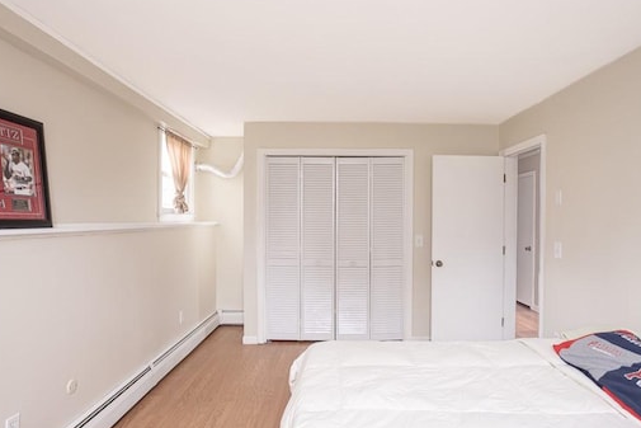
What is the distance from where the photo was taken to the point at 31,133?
1782 millimetres

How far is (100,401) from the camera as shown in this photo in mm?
2144

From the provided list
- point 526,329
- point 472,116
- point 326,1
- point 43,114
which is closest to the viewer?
point 326,1

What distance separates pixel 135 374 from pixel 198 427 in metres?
0.73

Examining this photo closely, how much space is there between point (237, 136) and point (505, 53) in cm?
307

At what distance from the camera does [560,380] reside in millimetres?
1494

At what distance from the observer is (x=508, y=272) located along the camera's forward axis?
3.36 metres

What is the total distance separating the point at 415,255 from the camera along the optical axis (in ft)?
11.6

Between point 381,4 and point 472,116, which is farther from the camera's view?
point 472,116

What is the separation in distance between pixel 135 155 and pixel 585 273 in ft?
11.7

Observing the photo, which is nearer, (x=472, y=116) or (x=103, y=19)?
(x=103, y=19)

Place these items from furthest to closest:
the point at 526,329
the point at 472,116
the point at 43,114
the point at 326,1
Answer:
the point at 526,329, the point at 472,116, the point at 43,114, the point at 326,1

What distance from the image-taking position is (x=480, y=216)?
3.36m

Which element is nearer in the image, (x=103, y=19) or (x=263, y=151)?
(x=103, y=19)

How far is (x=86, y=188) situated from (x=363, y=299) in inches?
105

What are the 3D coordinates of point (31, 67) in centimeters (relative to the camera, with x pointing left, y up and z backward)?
(157, 79, -184)

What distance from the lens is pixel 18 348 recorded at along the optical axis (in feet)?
5.29

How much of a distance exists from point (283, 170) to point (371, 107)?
114cm

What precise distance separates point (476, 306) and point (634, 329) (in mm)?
1534

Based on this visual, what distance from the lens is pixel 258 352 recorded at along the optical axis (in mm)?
3355

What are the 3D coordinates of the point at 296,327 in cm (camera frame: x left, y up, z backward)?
(26, -125, -358)

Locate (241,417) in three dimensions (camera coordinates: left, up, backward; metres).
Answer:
(0.55, -1.42, -2.26)

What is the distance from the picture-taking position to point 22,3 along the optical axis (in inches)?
64.2
